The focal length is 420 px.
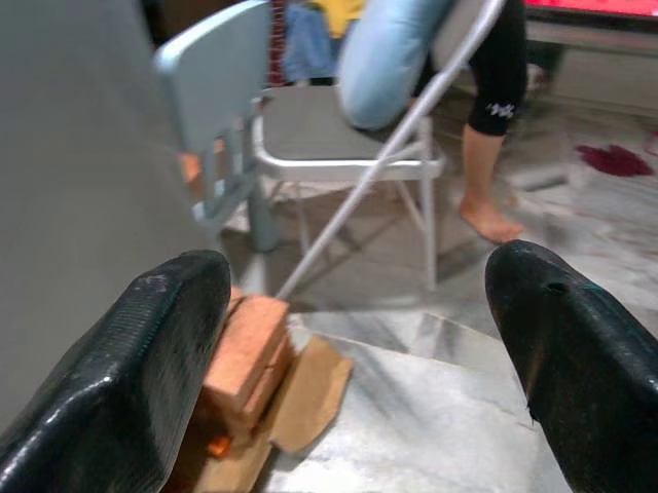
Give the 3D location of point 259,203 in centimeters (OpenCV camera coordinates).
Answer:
(-18.8, -10.8, 108.8)

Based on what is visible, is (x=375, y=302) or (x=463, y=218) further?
(x=463, y=218)

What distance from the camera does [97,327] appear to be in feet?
0.21

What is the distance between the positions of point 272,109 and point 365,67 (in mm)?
239

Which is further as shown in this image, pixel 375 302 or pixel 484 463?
pixel 375 302

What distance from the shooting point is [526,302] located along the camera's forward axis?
0.08 meters

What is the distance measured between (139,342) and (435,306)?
3.384 ft

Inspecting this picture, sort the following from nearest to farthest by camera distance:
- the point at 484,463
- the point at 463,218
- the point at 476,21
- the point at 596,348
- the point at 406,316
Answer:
the point at 596,348 → the point at 476,21 → the point at 484,463 → the point at 406,316 → the point at 463,218

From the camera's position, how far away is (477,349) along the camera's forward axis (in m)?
0.96

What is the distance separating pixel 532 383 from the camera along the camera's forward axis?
0.08 meters

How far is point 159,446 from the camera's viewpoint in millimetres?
68

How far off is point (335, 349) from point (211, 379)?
291 millimetres

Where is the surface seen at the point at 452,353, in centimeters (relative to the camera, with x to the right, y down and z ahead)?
(27.3, 24.5, 94.8)

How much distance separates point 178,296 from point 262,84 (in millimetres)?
922

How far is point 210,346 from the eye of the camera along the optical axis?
92 millimetres

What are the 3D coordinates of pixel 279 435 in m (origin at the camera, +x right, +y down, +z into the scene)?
(-0.095, 0.341, 0.749)

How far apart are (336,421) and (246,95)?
0.68m

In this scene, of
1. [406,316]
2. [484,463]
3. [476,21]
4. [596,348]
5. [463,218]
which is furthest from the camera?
[463,218]

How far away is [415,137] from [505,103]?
0.41 metres

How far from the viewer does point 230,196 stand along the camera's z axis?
0.91 m

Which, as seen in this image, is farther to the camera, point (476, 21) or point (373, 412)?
point (373, 412)

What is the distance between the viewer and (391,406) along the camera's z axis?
33.87 inches

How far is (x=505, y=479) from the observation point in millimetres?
762
